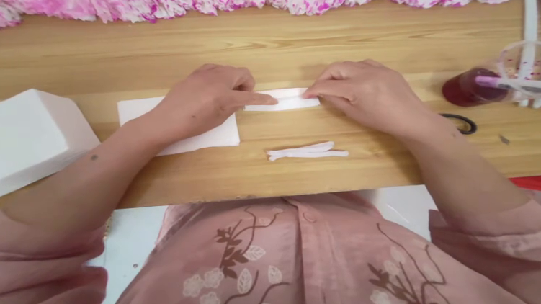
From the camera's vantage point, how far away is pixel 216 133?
0.881 feet

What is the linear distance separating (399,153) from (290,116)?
144 mm

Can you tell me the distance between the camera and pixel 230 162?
276 mm

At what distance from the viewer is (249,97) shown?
221 mm

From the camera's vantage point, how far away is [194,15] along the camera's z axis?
0.27 m

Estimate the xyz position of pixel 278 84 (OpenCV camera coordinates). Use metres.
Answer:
(0.011, -0.115, 0.276)

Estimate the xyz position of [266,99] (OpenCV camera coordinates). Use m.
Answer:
(-0.005, -0.076, 0.238)

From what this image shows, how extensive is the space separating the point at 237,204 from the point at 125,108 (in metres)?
0.21

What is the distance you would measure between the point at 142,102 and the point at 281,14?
0.24 m

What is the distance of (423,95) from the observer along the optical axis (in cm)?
28.5

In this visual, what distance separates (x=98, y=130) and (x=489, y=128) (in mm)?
482

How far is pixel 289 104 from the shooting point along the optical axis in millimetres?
273

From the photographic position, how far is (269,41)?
0.900 ft

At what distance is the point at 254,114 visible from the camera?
273 millimetres

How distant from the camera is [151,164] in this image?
0.27 metres

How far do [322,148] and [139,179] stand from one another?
21.4cm

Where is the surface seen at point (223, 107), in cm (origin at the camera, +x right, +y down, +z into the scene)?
(-4.6, -5.7, 21.2)
